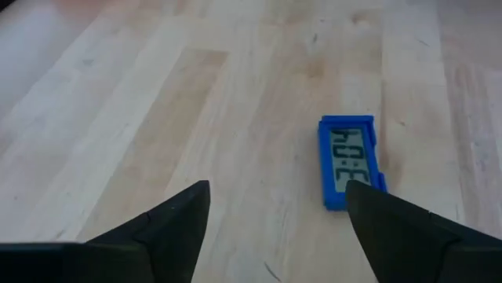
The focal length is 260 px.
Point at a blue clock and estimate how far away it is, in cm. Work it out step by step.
Pixel: (350, 160)
Edges: (320, 163), (376, 159)
Apparent span = √((376 - 320)² + (163 - 159)²) = 56 px
Real span ≈ 3.4 cm
Distance = focal length × real span / apparent span = 260 × 3.4 / 56 = 15.8 cm
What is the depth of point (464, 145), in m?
0.17
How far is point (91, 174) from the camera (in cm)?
19.3
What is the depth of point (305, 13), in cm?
26.2
